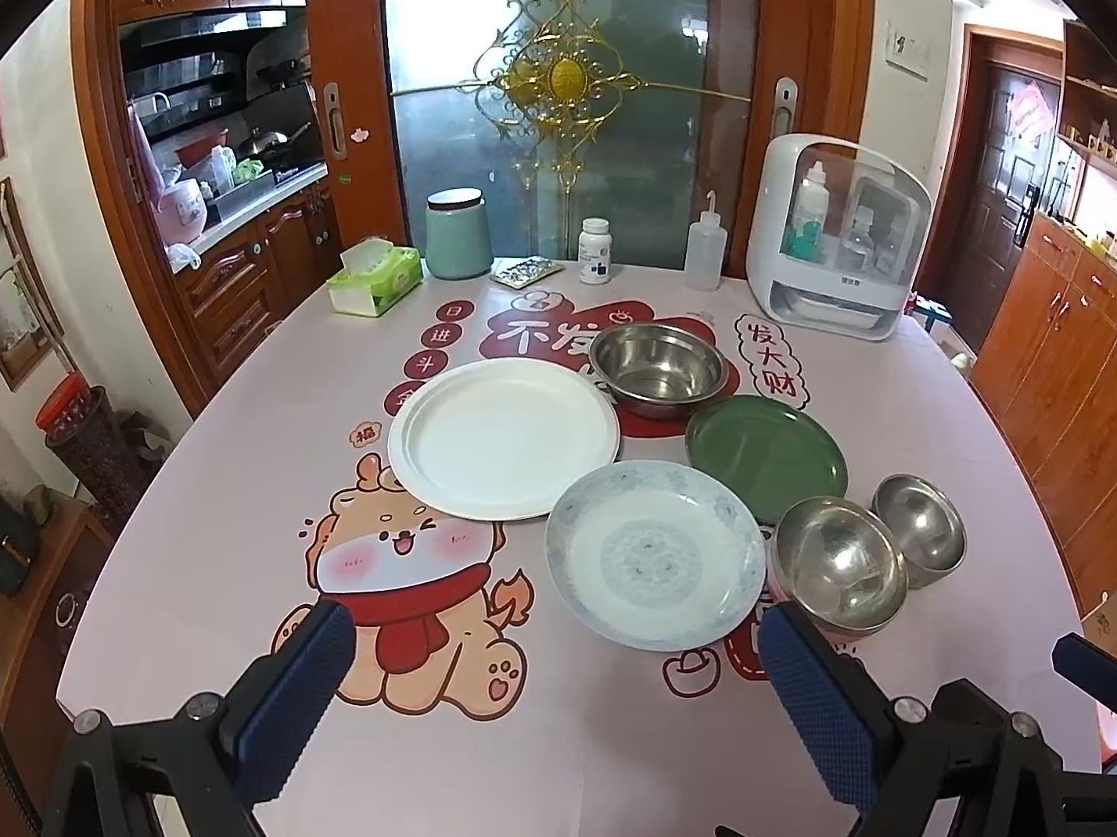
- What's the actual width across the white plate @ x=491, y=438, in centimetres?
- 22.8 cm
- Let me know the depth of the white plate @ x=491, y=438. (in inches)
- 19.2 in
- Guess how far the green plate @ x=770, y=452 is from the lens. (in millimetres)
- 462 mm
